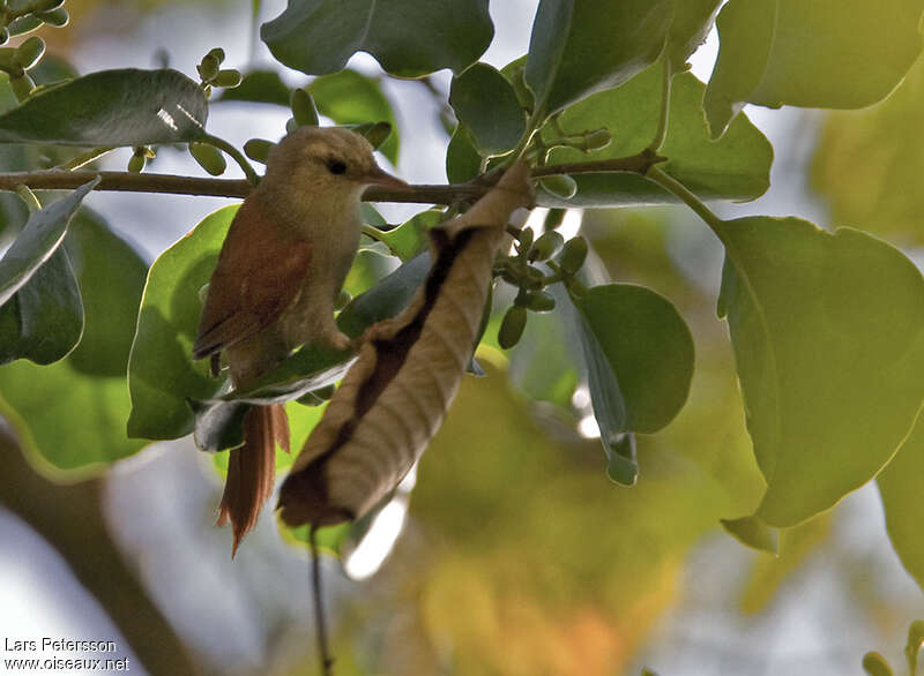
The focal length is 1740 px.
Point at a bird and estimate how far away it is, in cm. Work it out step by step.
Pixel: (283, 288)
Opposite edges: (235, 551), (325, 129)
Size in the image = √((325 − 235)² + (551 − 129)²) = 431 px
True size ≈ 13.2 cm
Depth = focal length × true size / size in the image = 1740 × 13.2 / 431 = 53.3 cm
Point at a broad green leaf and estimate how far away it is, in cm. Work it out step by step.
Pixel: (172, 335)
Opposite edges: (151, 438), (207, 217)
Size in the image = √((207 − 151)² + (438 − 217)²) = 228 px
True size ≈ 7.0 cm
Depth = focal length × true size / size in the image = 1740 × 7.0 / 228 = 53.4 cm
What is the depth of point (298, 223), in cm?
54.3
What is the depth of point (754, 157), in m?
0.517
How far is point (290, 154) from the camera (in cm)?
55.1
